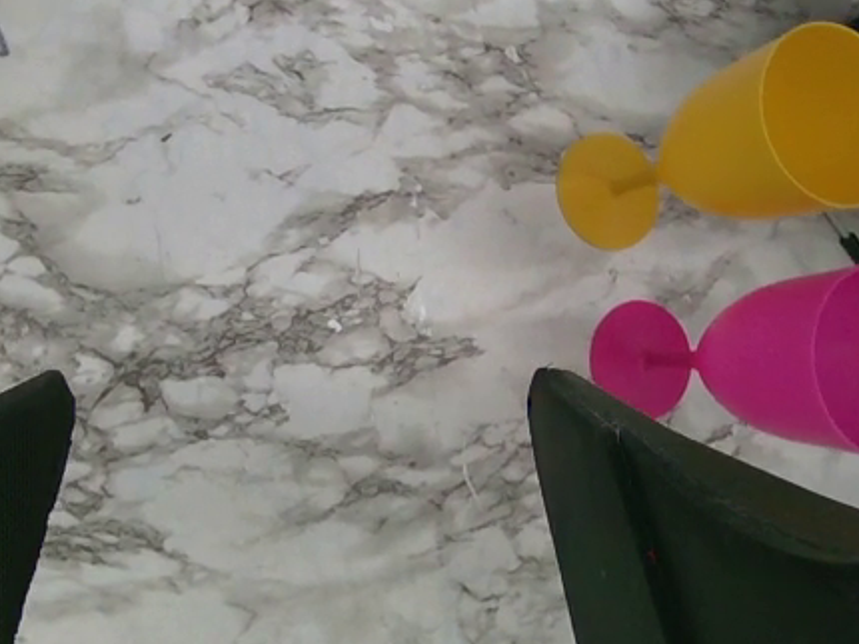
From the wrist camera's view, on which side of the gripper, left or right, could another object sit without sharing the yellow cup @ x=792, y=131's side? left
Would you be wrong to say the yellow cup @ x=792, y=131 is in neither the centre nor the right of the picture? yes
Calling sorted(objects, key=lambda o: o.y) on pixel coordinates with y pointing down, which is last, the yellow cup @ x=792, y=131 or the pink plastic cup @ x=840, y=359? the pink plastic cup
